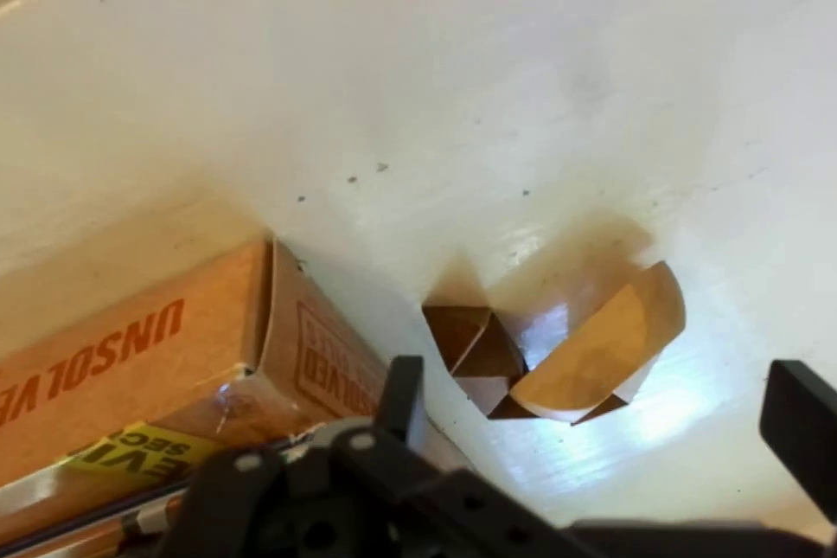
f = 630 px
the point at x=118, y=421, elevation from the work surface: 0.05 meters.
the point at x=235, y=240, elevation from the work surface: 0.00 meters.
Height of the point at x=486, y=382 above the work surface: 0.02 meters.
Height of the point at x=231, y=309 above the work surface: 0.03 meters.
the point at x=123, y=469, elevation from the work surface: 0.05 meters.
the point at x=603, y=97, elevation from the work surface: 0.00 meters.
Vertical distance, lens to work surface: 0.16 meters.
